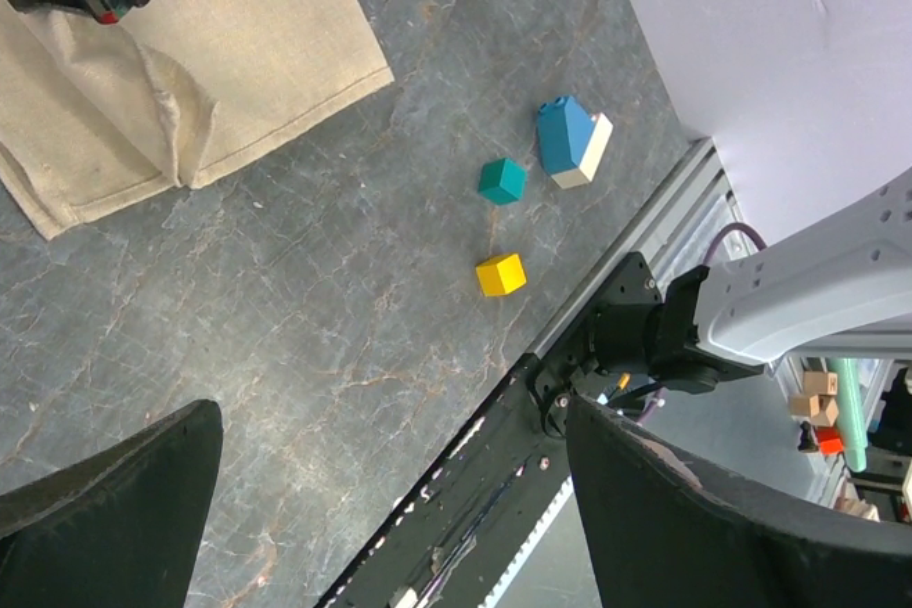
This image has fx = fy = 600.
checking depth order, the teal cube at x=504, y=176 or the cloth at x=130, y=110 nearer the camera?
=> The cloth.
How far away from the viewer does the yellow cube at x=500, y=273 sit, in cm? Round it.
=> 46 centimetres.
Can I get the width of the teal cube at x=504, y=176, in cm? Round it.
=> 3 centimetres.
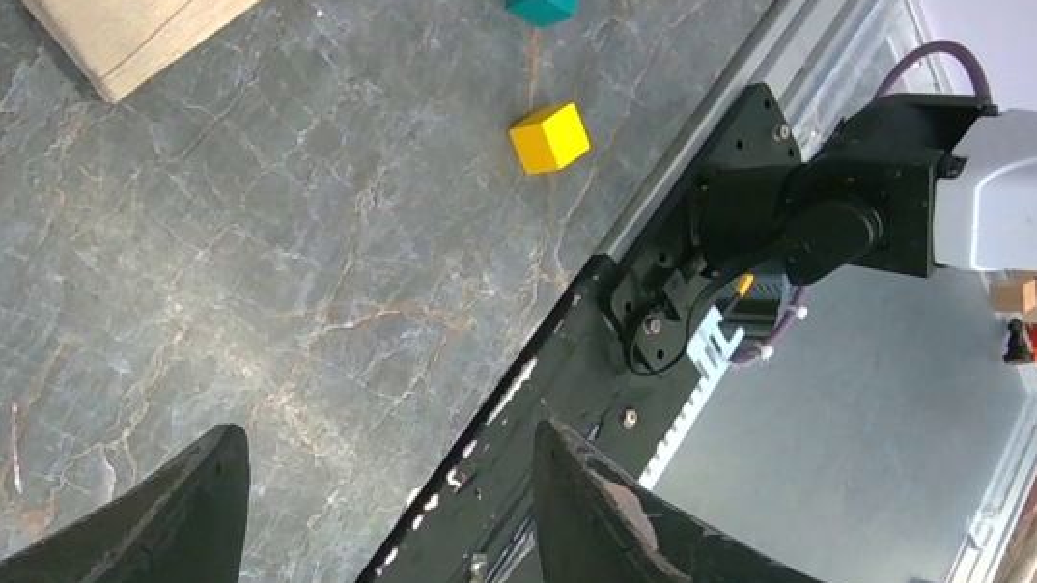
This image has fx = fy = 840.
How far away from the viewer does the yellow cube at x=545, y=136 sit, in cm? Round it.
=> 41 centimetres.
Can I get the width of the yellow cube at x=545, y=136, in cm? Round it.
=> 4 centimetres.
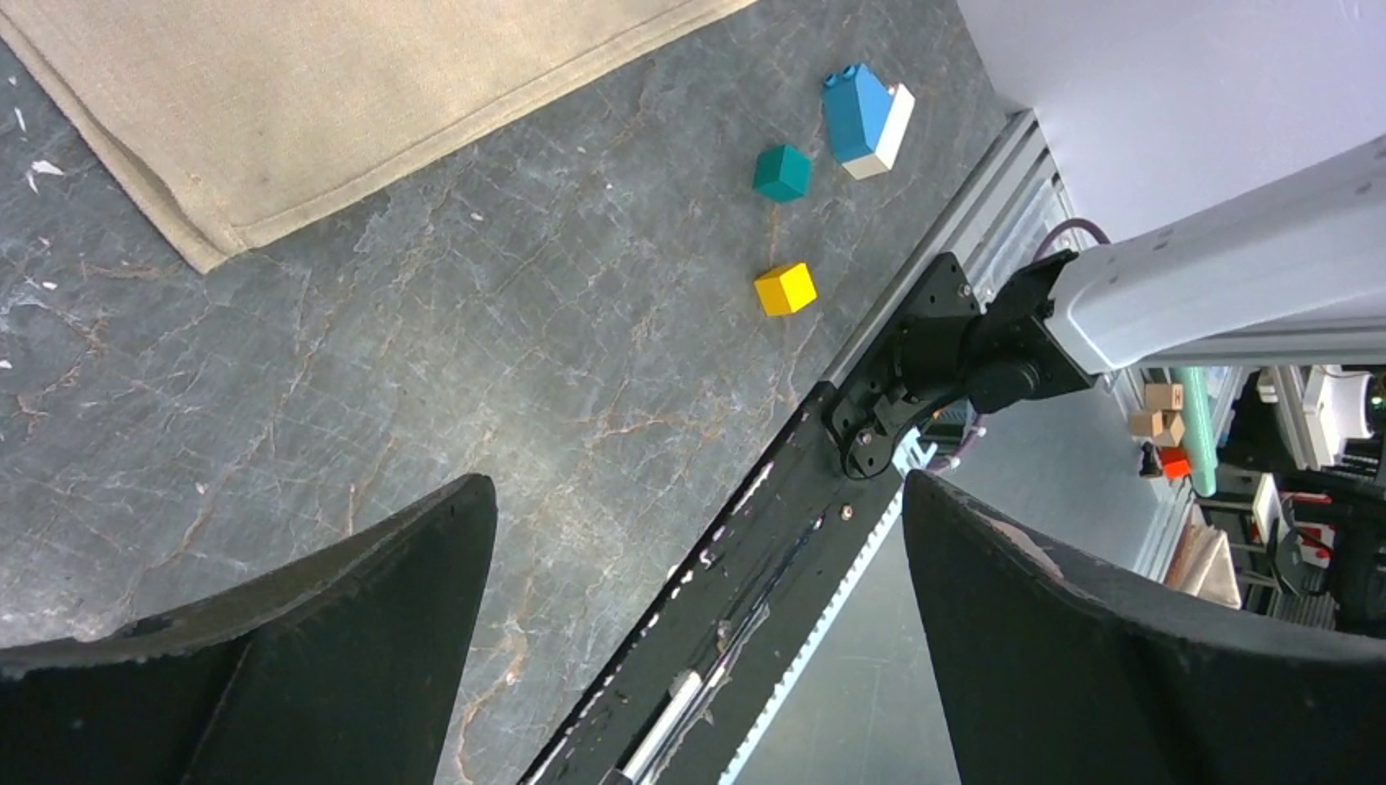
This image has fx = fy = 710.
How far away from the viewer does the cloth at x=257, y=107 sit, in cm? Round it.
=> 29 centimetres.
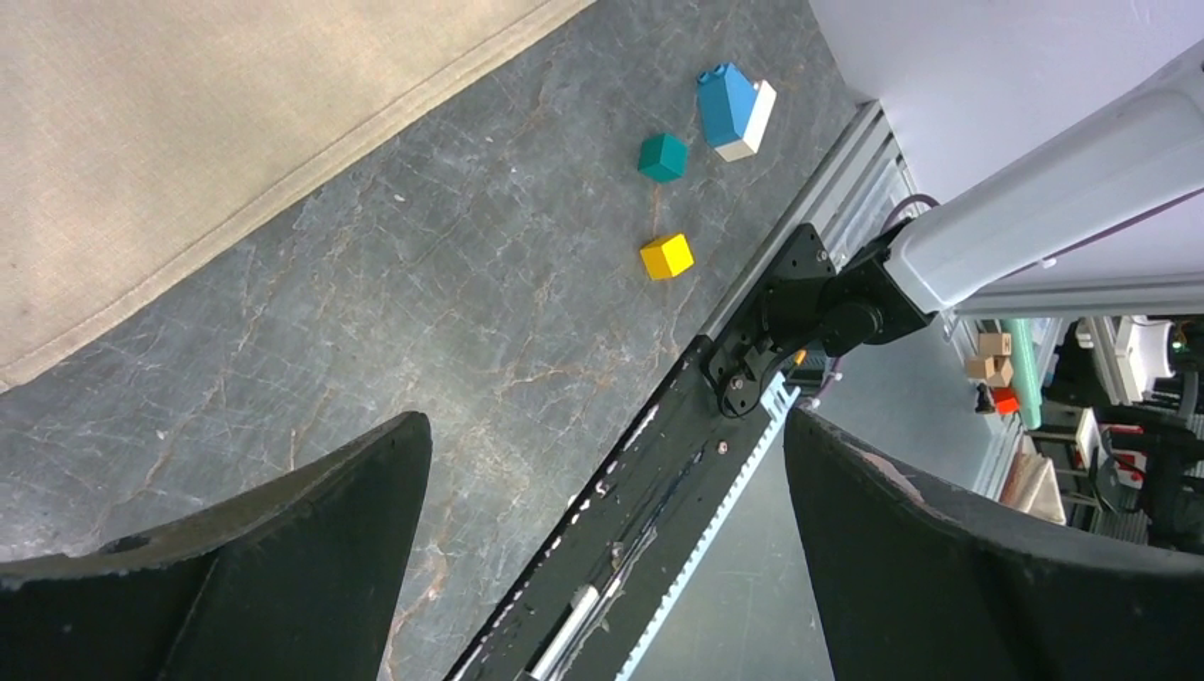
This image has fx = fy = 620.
How far away from the viewer does the cloth at x=193, y=107 sit, in cm? Round it.
=> 29 centimetres.
